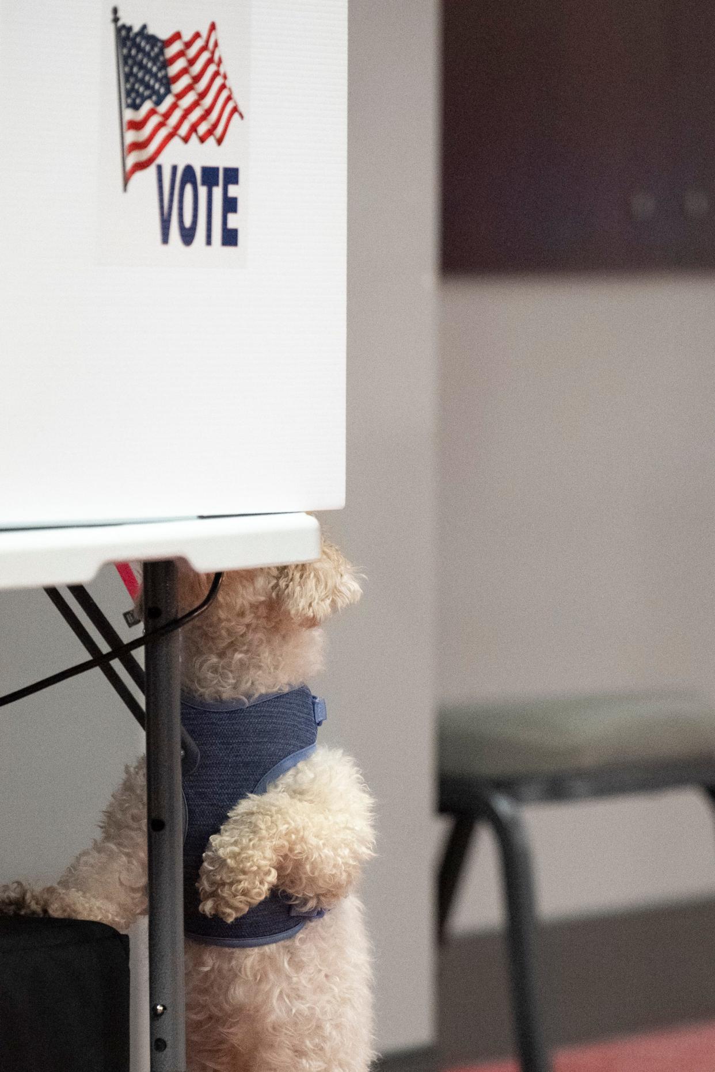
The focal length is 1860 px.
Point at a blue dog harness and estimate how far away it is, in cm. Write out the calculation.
Position in the image: (231, 777)
Endpoints: (226, 945), (252, 700)
Size in the image = sqrt((252 - 226)^2 + (945 - 700)^2) = 246 px
Real size: about 20.0 cm
Depth = focal length * real size / size in the image = 1860 * 20.0 / 246 = 151.2 cm
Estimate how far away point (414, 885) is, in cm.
224.1
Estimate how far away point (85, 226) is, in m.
1.282
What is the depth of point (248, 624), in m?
1.512
